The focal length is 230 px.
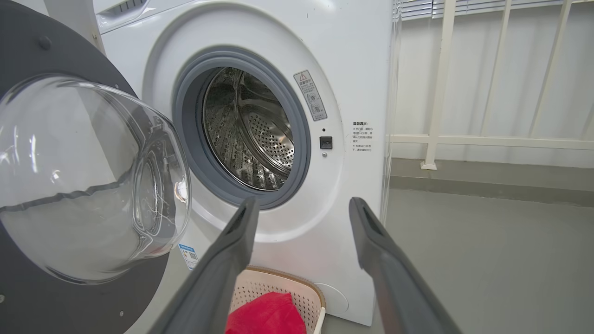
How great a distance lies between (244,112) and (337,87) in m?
0.476

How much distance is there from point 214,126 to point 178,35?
0.787ft

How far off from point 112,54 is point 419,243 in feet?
3.318

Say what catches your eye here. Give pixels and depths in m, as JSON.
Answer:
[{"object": "white railing", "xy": [487, 139], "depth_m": 0.954}, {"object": "machine", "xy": [352, 84], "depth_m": 0.320}]

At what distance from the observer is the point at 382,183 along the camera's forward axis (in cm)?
36.0

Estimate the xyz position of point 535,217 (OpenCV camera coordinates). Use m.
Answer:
(0.925, 0.198, 0.810)

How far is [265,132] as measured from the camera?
76.1cm

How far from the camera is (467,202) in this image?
95.9 centimetres

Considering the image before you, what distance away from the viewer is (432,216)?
35.34 inches

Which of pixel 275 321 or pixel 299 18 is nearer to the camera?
pixel 299 18

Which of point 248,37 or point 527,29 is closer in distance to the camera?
point 248,37

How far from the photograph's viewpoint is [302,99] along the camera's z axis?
377 mm

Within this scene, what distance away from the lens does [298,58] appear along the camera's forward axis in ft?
1.146

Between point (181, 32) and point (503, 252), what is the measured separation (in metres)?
1.043

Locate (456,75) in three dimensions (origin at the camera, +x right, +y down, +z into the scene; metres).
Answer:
(0.715, -0.393, 0.964)

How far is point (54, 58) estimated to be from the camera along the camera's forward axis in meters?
0.272

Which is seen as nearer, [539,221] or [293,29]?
[293,29]

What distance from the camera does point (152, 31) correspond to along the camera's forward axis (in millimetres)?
418
